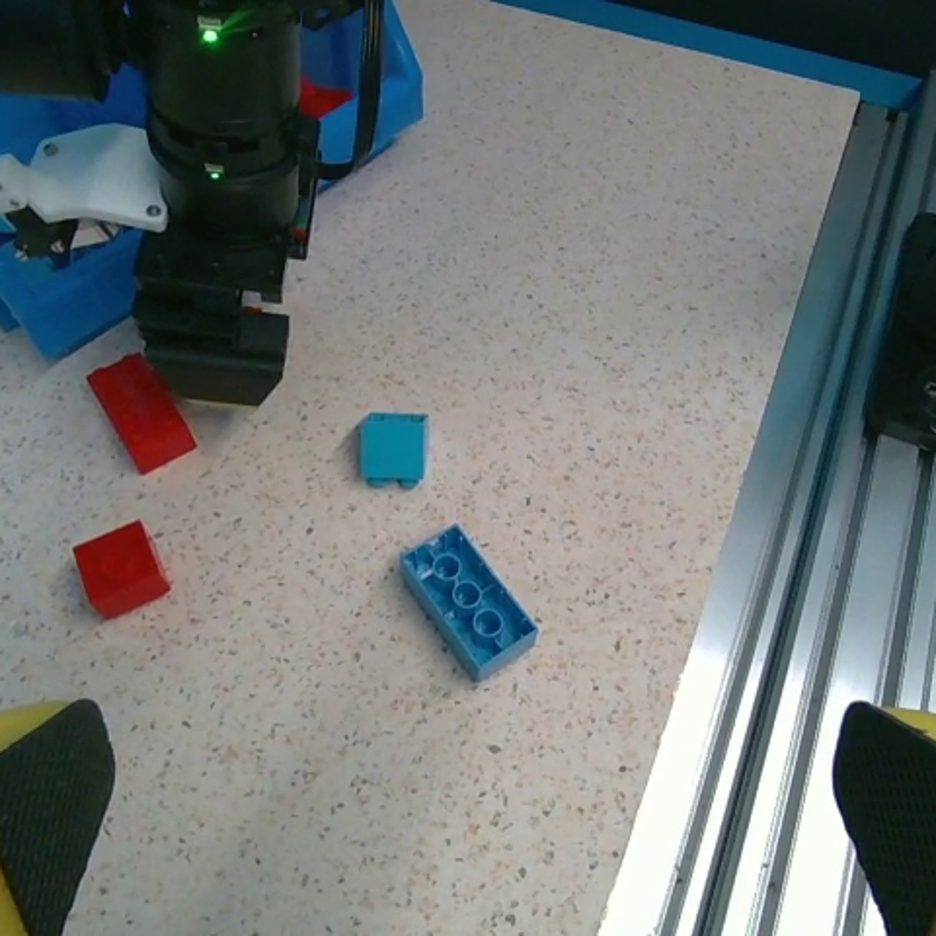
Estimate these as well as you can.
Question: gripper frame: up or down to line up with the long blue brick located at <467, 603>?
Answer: Down

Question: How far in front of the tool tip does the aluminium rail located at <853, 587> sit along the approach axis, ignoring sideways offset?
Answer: 23.4cm

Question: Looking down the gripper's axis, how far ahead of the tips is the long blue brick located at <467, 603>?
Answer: 21.2cm

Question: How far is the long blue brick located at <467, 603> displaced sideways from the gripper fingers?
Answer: 0.3cm left

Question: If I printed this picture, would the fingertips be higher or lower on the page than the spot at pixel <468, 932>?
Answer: Higher

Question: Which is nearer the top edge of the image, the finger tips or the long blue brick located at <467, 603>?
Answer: The long blue brick located at <467, 603>

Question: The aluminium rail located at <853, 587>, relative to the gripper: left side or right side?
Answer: Right

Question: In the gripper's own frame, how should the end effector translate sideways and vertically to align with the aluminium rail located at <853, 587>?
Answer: 18.3cm right, then 14.4cm down

